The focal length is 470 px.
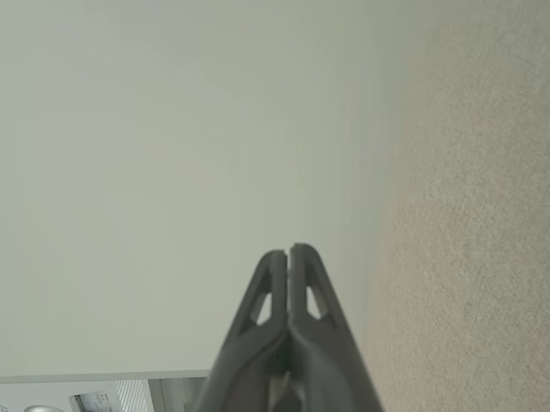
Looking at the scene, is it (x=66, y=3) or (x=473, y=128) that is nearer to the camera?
(x=473, y=128)

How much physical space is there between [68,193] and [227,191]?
0.202 metres

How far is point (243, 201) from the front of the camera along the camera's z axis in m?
0.628

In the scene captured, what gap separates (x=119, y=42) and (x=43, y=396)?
994 mm

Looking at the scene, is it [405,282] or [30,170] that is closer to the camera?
[405,282]

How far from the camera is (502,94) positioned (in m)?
0.229

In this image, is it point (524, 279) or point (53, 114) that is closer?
point (524, 279)

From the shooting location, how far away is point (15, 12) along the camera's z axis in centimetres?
49.4

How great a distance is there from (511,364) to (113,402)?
1243mm

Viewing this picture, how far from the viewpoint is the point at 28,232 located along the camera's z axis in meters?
0.638

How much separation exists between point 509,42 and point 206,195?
1.480 feet

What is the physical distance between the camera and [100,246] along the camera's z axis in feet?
2.138

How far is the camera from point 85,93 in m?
0.534

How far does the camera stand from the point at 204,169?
0.600 metres

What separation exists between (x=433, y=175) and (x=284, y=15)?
11.16 inches

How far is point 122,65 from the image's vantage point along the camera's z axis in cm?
52.0

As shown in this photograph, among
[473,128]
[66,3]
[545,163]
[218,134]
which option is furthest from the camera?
[218,134]

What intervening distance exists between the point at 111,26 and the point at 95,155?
15.5 centimetres

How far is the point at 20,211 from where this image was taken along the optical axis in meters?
0.621

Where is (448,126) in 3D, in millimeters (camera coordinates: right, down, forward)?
(111, -51, 299)

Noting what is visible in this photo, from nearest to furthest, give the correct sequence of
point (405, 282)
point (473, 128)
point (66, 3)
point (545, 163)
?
point (545, 163), point (473, 128), point (405, 282), point (66, 3)

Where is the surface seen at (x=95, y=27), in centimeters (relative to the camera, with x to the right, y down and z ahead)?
(-18.9, -18.8, 50.1)

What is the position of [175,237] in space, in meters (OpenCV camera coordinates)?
(-0.139, 0.045, 0.655)
